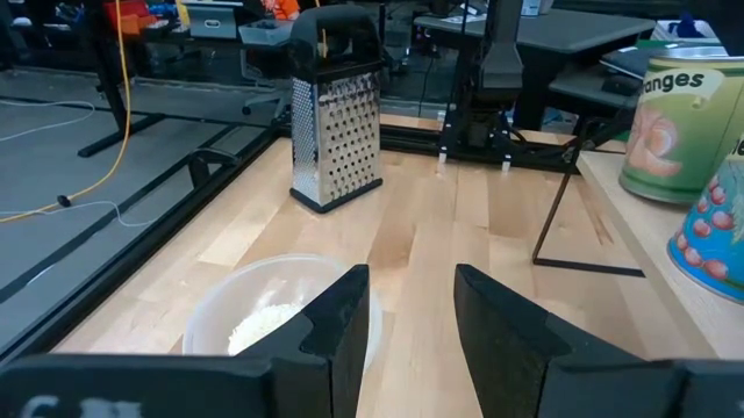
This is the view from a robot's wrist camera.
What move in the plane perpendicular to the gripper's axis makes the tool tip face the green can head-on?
The offset is 195 mm right and 31 mm up.
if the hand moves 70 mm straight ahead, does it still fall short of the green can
Yes
